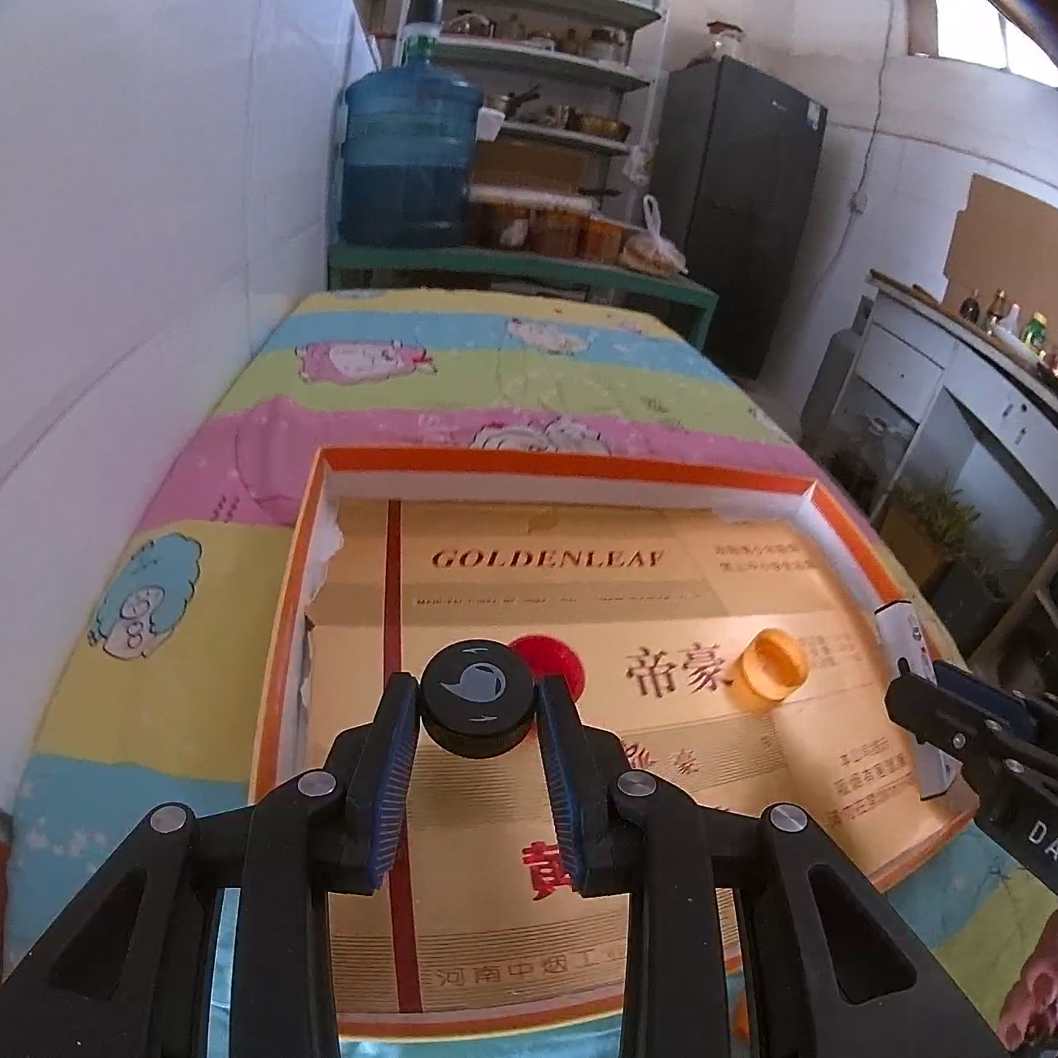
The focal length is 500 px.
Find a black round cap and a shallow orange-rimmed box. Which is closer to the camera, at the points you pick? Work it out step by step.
Black round cap: pixel (479, 692), depth ~ 11.9 cm
Shallow orange-rimmed box: pixel (402, 475), depth ~ 24.2 cm
Comparison: 11.9 < 24.2
Answer: black round cap
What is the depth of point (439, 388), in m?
0.363
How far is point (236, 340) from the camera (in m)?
0.376
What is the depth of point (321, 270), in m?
0.728
